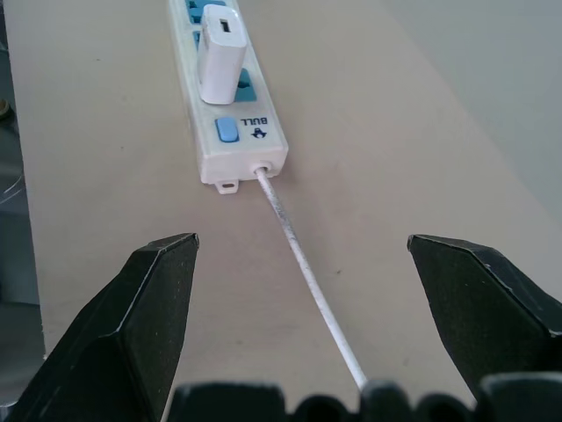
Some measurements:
the white block located at column 219, row 53 range from camera = 200 millimeters
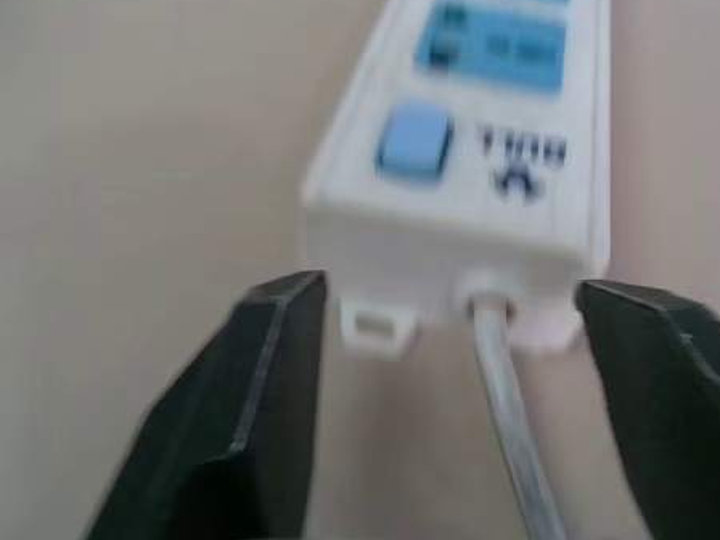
the blue switch located at column 413, row 143 range from camera = 126 millimeters
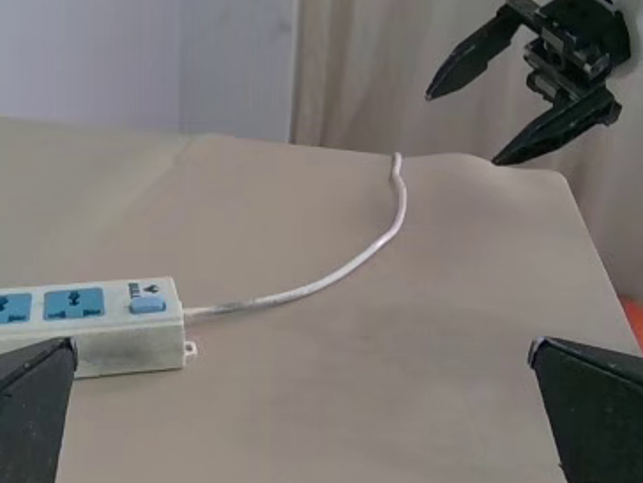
the point at column 507, row 282 range from camera = 513 millimeters
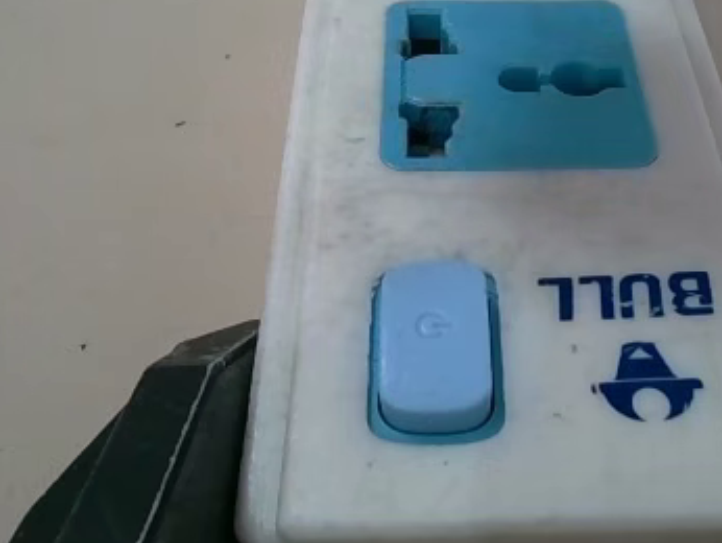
the point at column 641, row 55 range from camera = 104 millimeters
